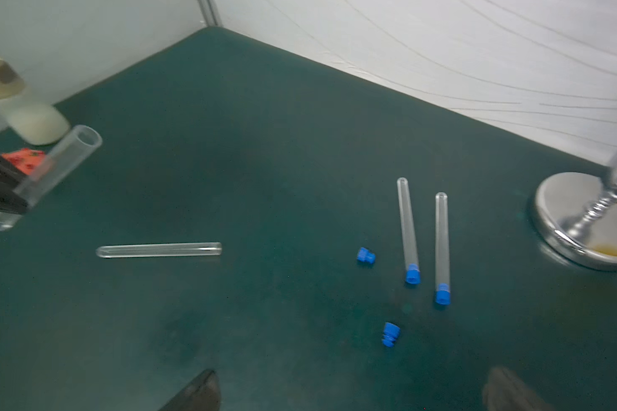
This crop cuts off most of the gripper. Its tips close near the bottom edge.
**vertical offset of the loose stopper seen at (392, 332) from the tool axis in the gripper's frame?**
down: 5.9 in

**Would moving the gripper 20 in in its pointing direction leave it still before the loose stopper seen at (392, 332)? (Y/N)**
N

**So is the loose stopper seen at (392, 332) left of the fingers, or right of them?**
right

